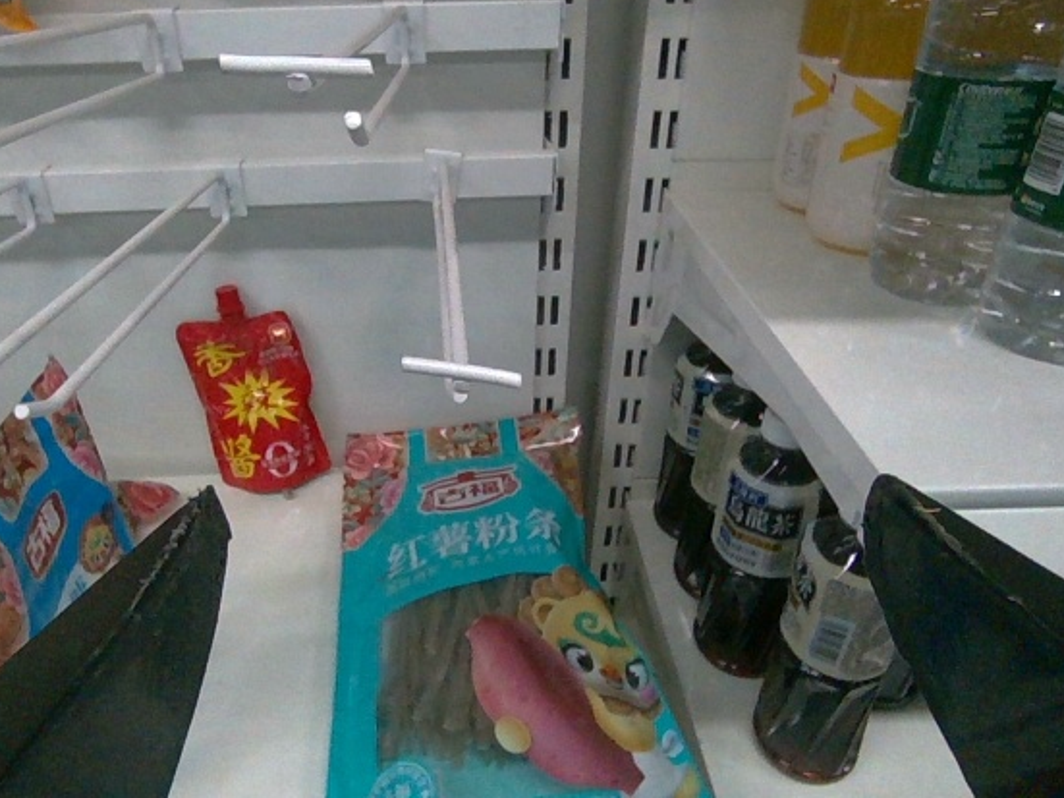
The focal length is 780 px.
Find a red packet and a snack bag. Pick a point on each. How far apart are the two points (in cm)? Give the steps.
Red packet: pixel (246, 362), depth ≈ 60.6 cm
Snack bag: pixel (495, 677), depth ≈ 43.1 cm
Gap in the image plane ≈ 25.8 cm
Depth gap = 60.6 - 43.1 = 17.5 cm
Straight-line distance = √(gap in the image plane² + depth gap²) = √(25.8² + 17.5²) = 31.2 cm
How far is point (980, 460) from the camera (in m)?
0.296
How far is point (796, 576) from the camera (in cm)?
43.2
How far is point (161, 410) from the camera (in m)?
0.641
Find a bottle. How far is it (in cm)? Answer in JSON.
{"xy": [1001, 6], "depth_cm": 33.4}
